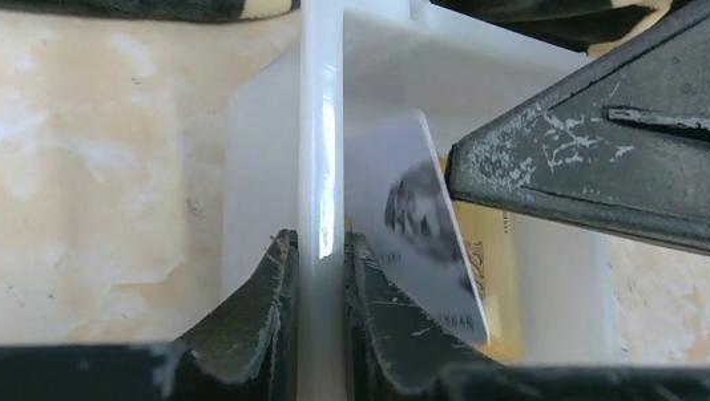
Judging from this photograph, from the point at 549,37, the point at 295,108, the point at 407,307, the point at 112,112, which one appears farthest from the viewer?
the point at 549,37

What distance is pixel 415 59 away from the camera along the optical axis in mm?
178

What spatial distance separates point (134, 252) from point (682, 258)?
338 mm

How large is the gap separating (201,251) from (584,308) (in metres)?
0.139

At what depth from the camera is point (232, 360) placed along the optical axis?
0.072 metres

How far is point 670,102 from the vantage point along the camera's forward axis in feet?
0.386

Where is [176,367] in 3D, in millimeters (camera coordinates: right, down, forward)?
(-12, 11, 39)

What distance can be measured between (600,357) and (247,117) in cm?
14.9

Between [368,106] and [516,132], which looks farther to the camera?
[368,106]

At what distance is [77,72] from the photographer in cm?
20.5

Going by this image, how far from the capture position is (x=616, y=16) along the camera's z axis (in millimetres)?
403

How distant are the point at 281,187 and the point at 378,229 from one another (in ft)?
0.098

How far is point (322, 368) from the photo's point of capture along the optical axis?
124 millimetres

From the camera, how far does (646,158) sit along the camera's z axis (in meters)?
0.117

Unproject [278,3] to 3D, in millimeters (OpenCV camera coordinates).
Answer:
(-39, -100, 285)

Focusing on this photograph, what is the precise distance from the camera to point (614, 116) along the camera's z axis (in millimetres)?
117

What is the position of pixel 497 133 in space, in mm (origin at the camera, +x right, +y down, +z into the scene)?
(29, -14, 119)

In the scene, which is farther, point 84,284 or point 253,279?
point 84,284

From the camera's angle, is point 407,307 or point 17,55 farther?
point 17,55

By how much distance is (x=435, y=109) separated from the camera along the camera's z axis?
210mm

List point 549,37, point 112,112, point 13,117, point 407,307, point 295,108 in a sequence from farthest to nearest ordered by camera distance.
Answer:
point 549,37 > point 112,112 > point 13,117 > point 295,108 > point 407,307

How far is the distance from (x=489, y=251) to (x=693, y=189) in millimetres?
95
